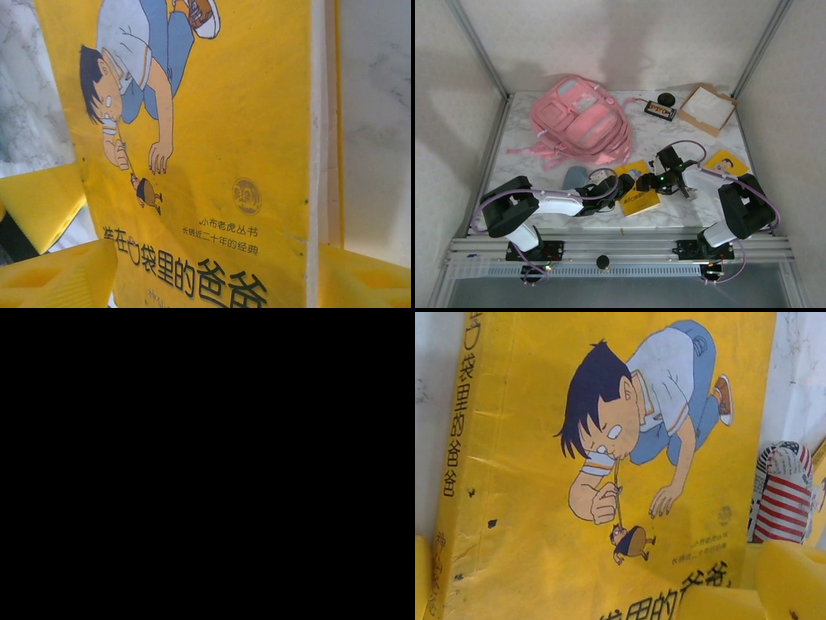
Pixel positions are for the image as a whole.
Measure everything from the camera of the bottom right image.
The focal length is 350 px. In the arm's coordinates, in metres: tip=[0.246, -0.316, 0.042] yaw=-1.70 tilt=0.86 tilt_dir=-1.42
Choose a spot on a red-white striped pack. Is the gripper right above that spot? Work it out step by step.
Red-white striped pack: at (784, 489)
Spot straight below the gripper: (553, 534)
Gap right in the image ≈ 0.198 m
Gap up in the image ≈ -0.046 m, ignoring height (the point only appears above the landing spot because of the viewpoint)
Image right, in the arm's axes = (cos(yaw), sin(yaw)) = (cos(-1.70), sin(-1.70)) = (-0.129, -0.992)
Image up, in the arm's axes = (-sin(yaw), cos(yaw)) = (0.992, -0.129)
Move = gap right · image right + gap up · image up = 0.198 · (-0.129, -0.992) + (-0.046) · (0.992, -0.129) = (-0.071, -0.190) m
New position = tip + move = (0.246, -0.316) + (-0.071, -0.190) = (0.175, -0.506) m
Distance to move = √((-0.071)² + (-0.190)²) = 0.203 m
Lined up (within 0.02 m)? 0.203 ≥ 0.02, so no
